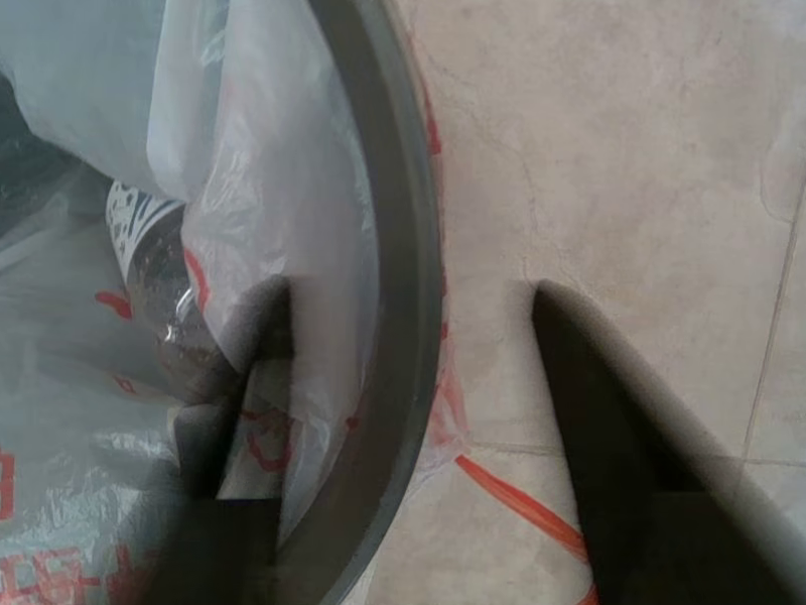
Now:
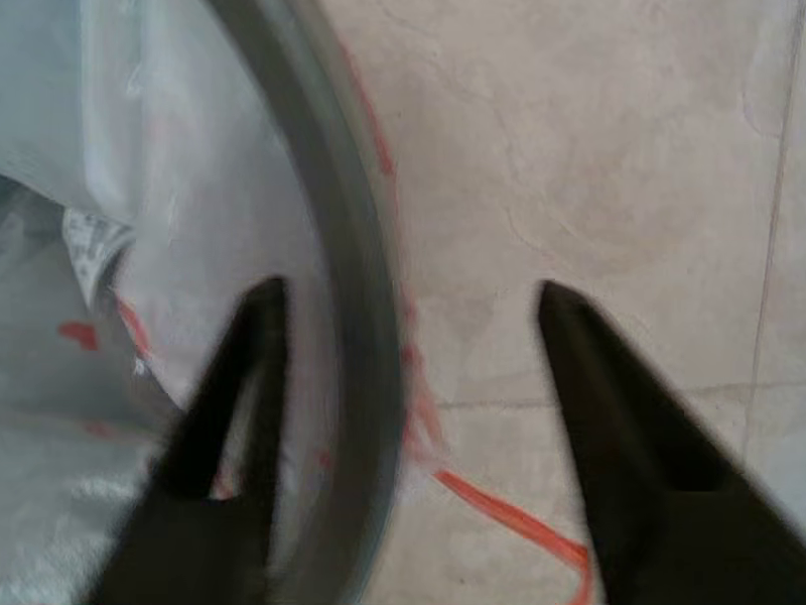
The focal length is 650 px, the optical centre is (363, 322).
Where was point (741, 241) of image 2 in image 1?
[745, 317]
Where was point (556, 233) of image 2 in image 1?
[569, 286]
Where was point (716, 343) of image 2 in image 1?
[712, 412]
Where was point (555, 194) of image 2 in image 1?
[572, 249]
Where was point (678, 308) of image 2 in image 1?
[678, 373]
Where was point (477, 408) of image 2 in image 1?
[472, 446]
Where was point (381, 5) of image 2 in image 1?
[429, 54]
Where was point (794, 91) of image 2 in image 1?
out of view
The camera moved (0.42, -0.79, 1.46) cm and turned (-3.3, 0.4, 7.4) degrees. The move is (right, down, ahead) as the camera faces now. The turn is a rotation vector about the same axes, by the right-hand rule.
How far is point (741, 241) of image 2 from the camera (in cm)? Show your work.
Match in image 1: (745, 317)
Lens distortion: small
Corrected for the turn = (745, 317) rotated by (3.3, -0.4, -7.4) degrees = (734, 231)
Disparity in y = 231 − 241 = -10 px
Pixels from centre = 231 − 322 = -91 px
Depth = (focal length × move down − pixels from centre × move ahead) ÷ disparity = (650 × (-0.79) − (-91) × 1.46) ÷ (-10) = (-513.5 − (-132.86)) ÷ (-10) = -380.64 ÷ (-10) = 38.1 cm
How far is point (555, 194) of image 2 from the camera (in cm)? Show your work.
Match in image 1: (572, 249)
Lens distortion: small
Corrected for the turn = (572, 249) rotated by (3.3, -0.4, -7.4) degrees = (555, 185)
Disparity in y = 185 − 194 = -9 px, too small to triangulate
Depth by eye ≈ 38.0 cm
